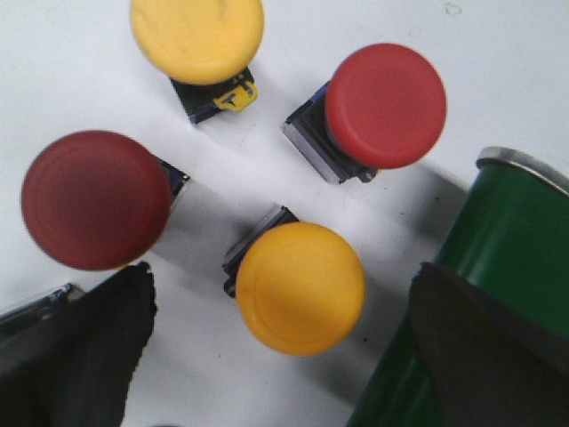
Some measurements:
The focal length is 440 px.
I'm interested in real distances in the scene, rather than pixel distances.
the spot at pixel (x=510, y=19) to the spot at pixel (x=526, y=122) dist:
0.05 metres
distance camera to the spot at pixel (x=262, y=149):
0.20 metres
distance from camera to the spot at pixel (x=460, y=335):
0.09 metres
